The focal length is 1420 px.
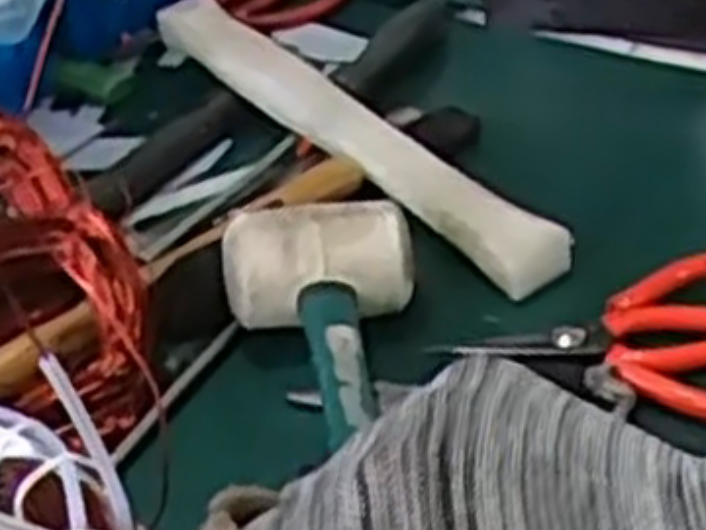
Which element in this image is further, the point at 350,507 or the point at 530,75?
the point at 530,75

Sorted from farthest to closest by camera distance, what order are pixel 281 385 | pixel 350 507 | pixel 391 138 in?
pixel 391 138 → pixel 281 385 → pixel 350 507

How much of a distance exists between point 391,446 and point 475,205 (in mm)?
362

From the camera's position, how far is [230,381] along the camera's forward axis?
0.570 meters

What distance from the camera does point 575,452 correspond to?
0.824ft

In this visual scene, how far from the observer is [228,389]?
56.8 cm

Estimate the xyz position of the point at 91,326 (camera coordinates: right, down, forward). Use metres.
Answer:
(-0.101, 0.023, 0.569)

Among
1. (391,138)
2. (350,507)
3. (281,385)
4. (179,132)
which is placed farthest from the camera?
(179,132)

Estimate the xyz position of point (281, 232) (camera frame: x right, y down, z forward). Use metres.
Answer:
(-0.027, -0.013, 0.561)

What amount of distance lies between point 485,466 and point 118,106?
0.569 meters

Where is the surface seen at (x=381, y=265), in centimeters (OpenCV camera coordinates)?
(1.2, 0.0, 56.1)

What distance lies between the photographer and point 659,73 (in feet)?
2.325

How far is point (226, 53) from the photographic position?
28.69 inches

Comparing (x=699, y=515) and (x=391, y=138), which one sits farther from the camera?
(x=391, y=138)

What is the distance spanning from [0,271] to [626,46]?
1.119 ft

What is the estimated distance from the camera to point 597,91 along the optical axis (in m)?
0.717

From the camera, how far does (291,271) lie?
55.5 cm

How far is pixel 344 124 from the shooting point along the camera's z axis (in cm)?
66.4

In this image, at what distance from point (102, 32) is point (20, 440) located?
53.3 cm

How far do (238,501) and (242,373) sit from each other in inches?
12.36

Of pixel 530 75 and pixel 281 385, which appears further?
pixel 530 75

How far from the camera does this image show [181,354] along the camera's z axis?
0.591 m

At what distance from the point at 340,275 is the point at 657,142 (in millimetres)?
211
